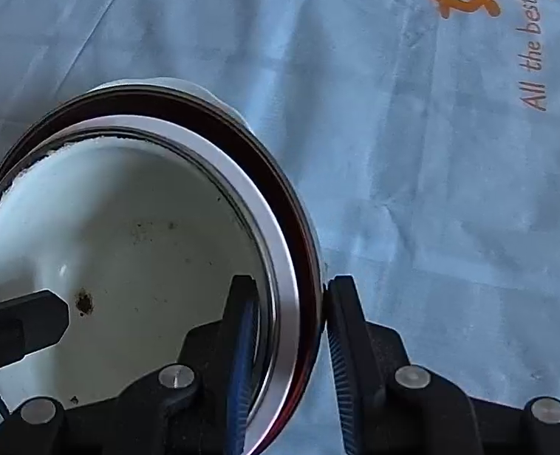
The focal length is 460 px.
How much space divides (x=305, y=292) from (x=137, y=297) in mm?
77

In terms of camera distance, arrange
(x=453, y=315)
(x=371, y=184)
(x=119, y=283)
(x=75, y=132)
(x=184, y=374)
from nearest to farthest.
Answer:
(x=184, y=374), (x=75, y=132), (x=119, y=283), (x=453, y=315), (x=371, y=184)

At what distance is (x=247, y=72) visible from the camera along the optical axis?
28.5 cm

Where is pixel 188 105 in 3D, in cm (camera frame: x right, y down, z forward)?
(-2.7, -3.5, 12.7)

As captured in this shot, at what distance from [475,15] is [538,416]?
28.9cm

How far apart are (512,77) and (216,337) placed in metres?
0.253

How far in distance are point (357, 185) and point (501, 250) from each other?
0.088 meters

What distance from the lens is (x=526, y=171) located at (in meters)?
0.235

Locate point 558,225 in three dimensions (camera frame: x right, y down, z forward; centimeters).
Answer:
(15.6, 0.3, 22.2)

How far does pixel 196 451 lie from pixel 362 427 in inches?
1.16

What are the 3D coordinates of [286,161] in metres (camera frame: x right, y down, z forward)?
(0.004, -0.038, 0.261)

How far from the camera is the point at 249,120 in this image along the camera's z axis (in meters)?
0.273

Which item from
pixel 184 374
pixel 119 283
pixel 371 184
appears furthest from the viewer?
pixel 371 184

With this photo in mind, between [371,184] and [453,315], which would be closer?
[453,315]

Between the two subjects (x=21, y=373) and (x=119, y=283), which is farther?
(x=119, y=283)

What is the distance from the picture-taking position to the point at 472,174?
0.787ft

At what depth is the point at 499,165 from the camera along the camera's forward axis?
23.9 cm

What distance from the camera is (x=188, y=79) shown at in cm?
29.1

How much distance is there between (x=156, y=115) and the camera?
0.424ft

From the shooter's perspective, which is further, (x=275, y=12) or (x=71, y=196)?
(x=275, y=12)

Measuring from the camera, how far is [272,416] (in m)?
0.117

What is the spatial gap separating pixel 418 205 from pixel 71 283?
0.583 ft

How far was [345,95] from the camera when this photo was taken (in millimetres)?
268
